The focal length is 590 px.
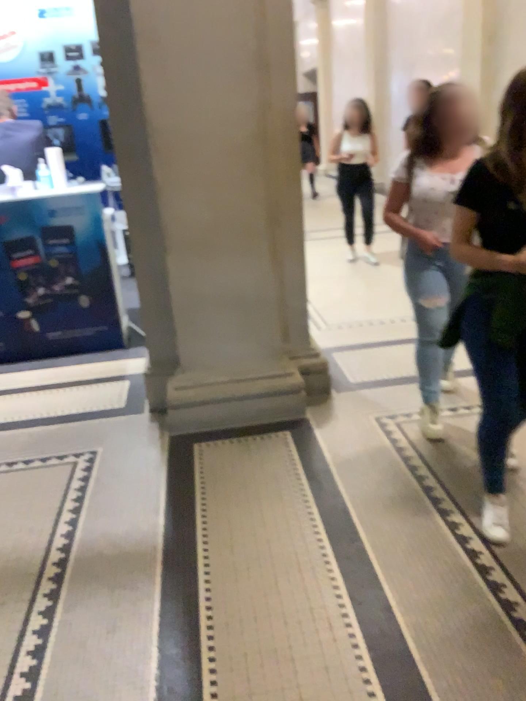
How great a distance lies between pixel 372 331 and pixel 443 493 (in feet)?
6.48

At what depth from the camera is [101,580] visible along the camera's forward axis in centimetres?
206

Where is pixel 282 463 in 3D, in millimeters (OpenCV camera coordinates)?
(83, 523, 2701)

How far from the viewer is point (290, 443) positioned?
2.87m

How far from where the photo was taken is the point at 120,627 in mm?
1858

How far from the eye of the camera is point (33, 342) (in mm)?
4148

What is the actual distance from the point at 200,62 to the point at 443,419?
6.41 ft

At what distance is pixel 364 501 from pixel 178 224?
4.87ft

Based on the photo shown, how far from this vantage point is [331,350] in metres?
3.95

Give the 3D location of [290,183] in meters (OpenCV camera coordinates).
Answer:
(0.13, -0.81, 2.91)

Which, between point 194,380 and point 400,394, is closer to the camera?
point 194,380

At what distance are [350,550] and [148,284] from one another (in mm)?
1686

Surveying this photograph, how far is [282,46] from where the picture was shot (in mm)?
2781

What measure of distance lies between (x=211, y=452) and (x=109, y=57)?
191 centimetres

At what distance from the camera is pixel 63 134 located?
406 centimetres

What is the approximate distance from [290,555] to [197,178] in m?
1.68

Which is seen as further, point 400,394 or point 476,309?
point 400,394

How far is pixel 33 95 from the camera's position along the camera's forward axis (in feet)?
13.3

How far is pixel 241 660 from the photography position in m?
1.72

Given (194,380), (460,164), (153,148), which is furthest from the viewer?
(194,380)

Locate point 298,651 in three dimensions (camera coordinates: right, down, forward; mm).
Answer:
(101, 885, 1723)

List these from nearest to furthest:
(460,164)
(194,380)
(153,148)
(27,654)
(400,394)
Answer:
1. (27,654)
2. (460,164)
3. (153,148)
4. (194,380)
5. (400,394)

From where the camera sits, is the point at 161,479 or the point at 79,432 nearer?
the point at 161,479
